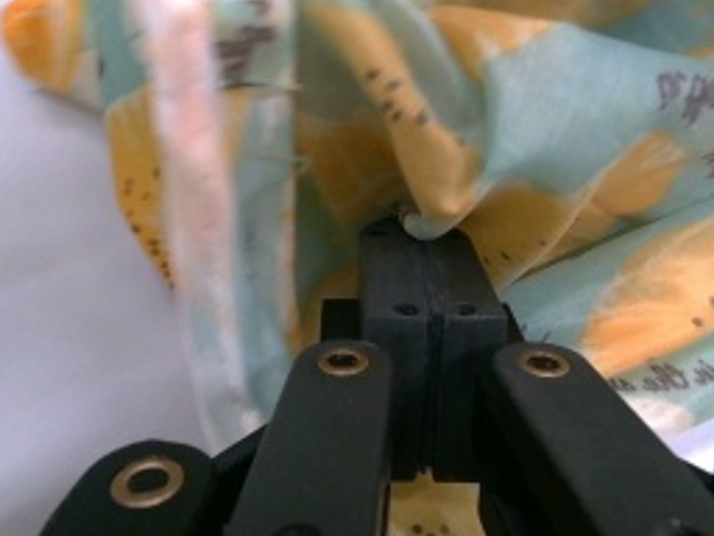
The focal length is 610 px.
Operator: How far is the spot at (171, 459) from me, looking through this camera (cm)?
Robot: 6.1
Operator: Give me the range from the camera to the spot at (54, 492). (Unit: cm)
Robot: 8.6
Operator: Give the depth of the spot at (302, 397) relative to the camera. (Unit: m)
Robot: 0.066
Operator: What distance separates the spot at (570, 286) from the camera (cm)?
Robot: 9.4
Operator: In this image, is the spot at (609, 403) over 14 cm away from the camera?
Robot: Nope
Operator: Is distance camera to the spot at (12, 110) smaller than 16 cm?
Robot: Yep
